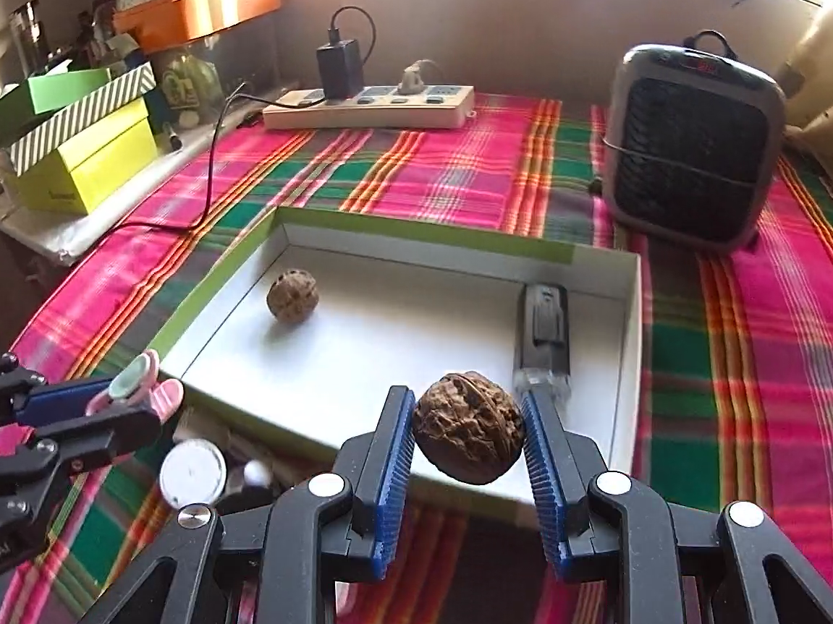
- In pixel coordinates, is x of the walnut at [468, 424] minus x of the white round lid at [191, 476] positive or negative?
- positive
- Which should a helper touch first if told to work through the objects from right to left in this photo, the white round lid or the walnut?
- the walnut
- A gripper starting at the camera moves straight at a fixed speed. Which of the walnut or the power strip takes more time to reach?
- the power strip
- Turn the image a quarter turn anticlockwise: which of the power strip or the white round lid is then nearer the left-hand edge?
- the power strip
